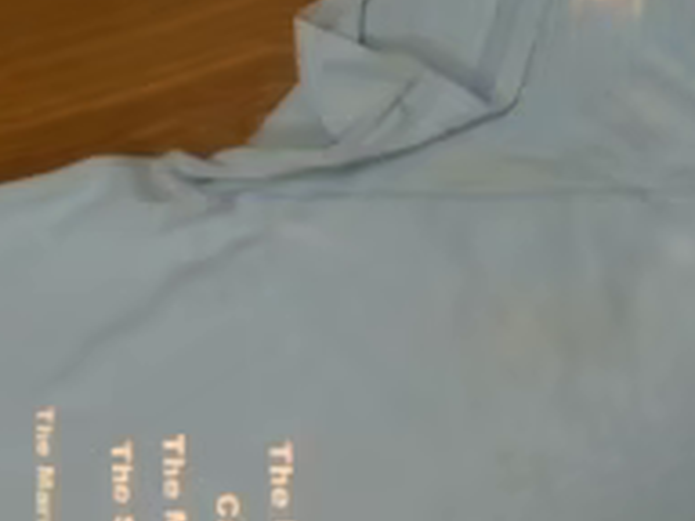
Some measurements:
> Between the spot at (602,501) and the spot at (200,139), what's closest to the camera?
The spot at (602,501)
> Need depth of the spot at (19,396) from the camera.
About 42.3 cm
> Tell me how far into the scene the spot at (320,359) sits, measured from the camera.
About 39.2 cm
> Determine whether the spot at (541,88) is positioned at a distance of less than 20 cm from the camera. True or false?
False
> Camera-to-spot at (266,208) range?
About 40.6 cm
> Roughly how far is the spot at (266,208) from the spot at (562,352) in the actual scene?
About 11.2 cm
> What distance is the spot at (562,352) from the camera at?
About 37.0 cm
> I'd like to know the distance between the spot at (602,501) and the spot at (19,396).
About 21.0 cm
